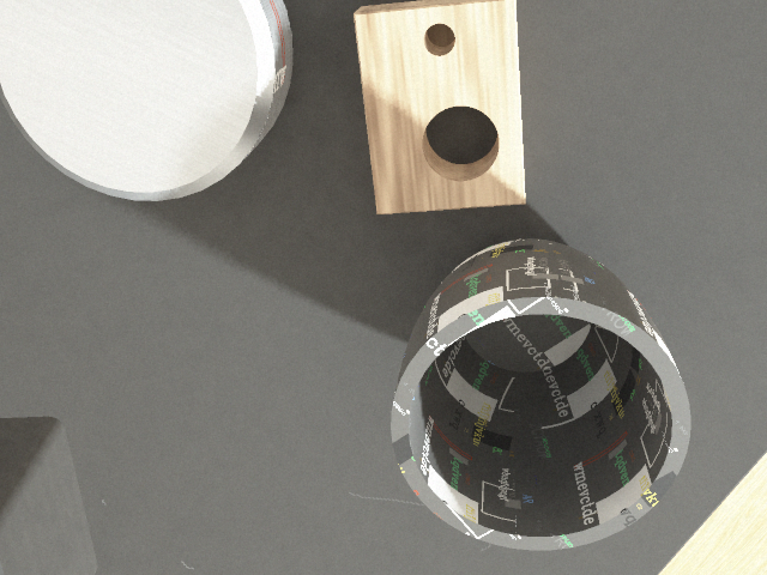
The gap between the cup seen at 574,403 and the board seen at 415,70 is 1.1 cm.
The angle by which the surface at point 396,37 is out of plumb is 90°.
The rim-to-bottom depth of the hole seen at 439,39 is 1.8 cm.
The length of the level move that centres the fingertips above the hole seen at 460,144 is 1.5 cm.
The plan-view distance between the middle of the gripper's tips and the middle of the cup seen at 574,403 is 7.7 cm.
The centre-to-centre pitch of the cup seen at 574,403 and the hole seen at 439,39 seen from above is 9.9 cm.
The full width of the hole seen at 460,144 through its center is 2.3 cm.
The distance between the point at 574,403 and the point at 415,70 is 12.3 cm.
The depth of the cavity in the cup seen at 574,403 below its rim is 7.5 cm.
